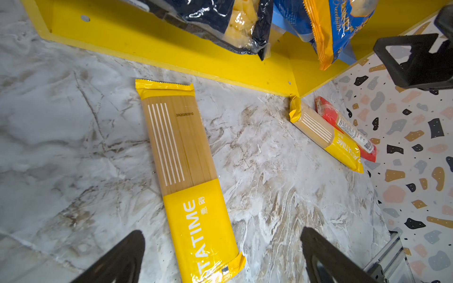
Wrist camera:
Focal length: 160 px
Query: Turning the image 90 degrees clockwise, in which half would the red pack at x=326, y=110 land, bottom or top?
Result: bottom
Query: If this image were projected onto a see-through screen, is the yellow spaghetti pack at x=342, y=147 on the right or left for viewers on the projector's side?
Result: right
